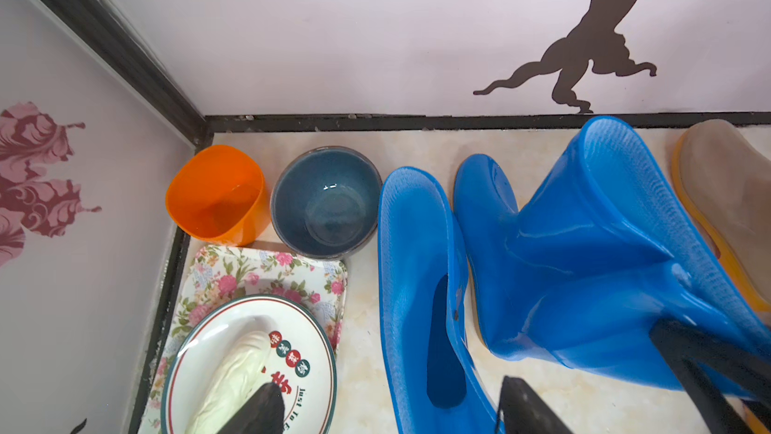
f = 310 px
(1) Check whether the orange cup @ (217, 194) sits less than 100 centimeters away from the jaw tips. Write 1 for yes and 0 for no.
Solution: 1
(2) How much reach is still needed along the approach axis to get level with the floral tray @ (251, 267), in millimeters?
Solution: about 285 millimeters
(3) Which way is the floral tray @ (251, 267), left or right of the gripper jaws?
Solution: left
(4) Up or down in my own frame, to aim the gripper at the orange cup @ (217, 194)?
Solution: down
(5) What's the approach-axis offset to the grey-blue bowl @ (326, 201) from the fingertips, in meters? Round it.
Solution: about 0.33 meters
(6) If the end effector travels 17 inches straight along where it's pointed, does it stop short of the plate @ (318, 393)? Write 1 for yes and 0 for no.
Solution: 0
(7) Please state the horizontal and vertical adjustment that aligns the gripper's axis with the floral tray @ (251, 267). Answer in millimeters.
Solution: left 180 millimeters, down 146 millimeters
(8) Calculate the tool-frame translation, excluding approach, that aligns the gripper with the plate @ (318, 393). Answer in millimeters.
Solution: left 79 millimeters, down 236 millimeters
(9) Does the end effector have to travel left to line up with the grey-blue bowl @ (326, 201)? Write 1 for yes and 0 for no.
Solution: 1
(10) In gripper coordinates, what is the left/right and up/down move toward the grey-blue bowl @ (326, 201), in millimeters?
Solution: left 82 millimeters, down 78 millimeters
